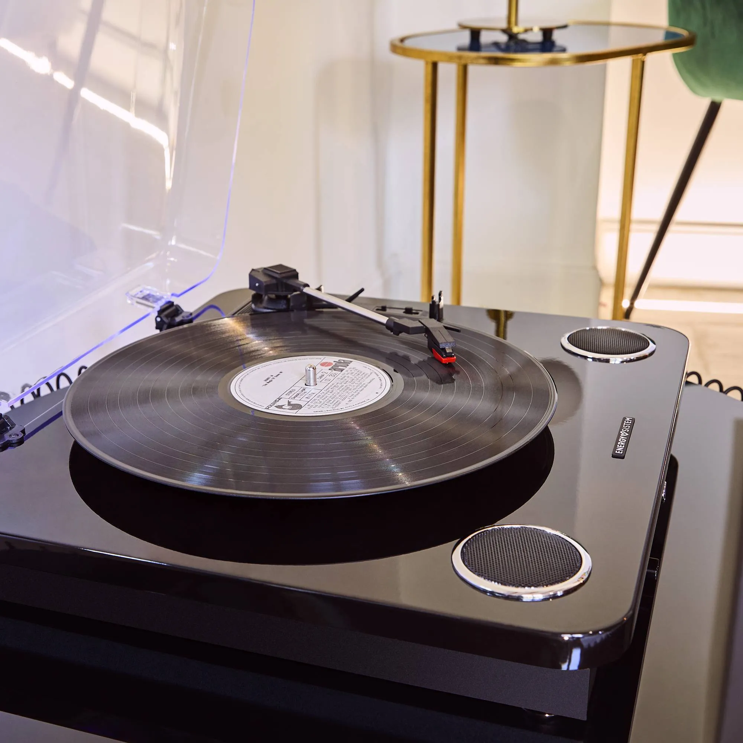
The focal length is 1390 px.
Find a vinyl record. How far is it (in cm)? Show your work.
Location: (294, 425)
Endpoints: (64, 410), (554, 402)
Apparent size = √((554 - 64)² + (410 - 402)²) = 490 px
True size ≈ 30.8 cm
Depth = focal length × true size / apparent size = 1390 × 30.8 / 490 = 87.4 cm
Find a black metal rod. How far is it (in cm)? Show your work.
Location: (676, 198)
Endpoints: (625, 318), (717, 100)
Apparent size = √((717 - 625)² + (318 - 100)²) = 237 px
True size ≈ 32.8 cm
Depth = focal length × true size / apparent size = 1390 × 32.8 / 237 = 192.4 cm
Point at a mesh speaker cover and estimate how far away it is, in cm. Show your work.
Location: (521, 561)
Endpoints: (451, 557), (590, 567)
Apparent size = √((590 - 451)² + (567 - 557)²) = 139 px
True size ≈ 7.6 cm
Depth = focal length × true size / apparent size = 1390 × 7.6 / 139 = 76.0 cm
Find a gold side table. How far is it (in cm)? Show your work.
Location: (526, 53)
Endpoints: (421, 298), (604, 24)
Apparent size = √((604 - 421)² + (298 - 24)²) = 329 px
True size ≈ 39.1 cm
Depth = focal length × true size / apparent size = 1390 × 39.1 / 329 = 165.2 cm
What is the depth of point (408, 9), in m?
2.023
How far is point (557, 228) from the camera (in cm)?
210.3
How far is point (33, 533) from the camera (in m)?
0.785
